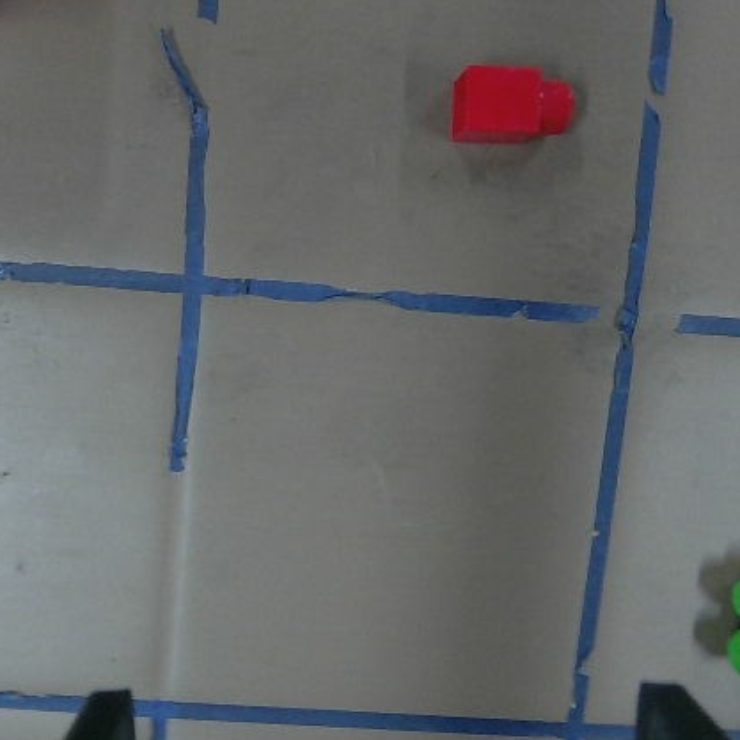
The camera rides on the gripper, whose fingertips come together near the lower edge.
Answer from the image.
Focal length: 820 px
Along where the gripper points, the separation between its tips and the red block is 258 millimetres.
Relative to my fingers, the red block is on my right.
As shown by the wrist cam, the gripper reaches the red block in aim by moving up.
